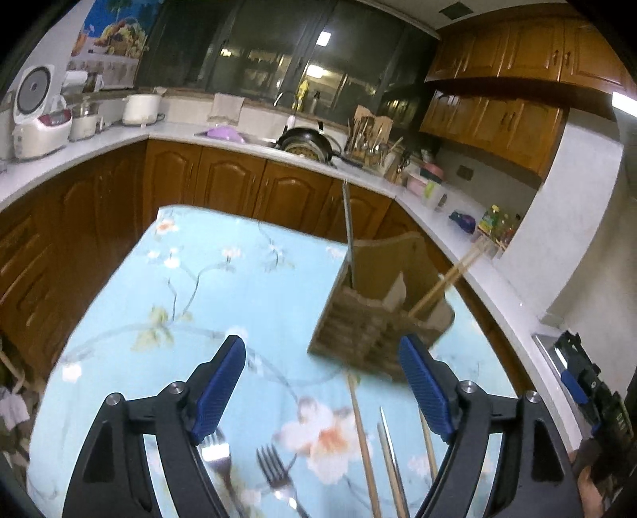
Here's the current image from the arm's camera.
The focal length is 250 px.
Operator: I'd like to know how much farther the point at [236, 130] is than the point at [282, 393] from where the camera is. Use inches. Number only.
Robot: 48.3
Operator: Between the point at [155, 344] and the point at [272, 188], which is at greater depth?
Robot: point at [272, 188]
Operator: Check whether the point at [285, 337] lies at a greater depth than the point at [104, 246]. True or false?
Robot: False
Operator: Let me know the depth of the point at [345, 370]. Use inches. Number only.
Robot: 11.6
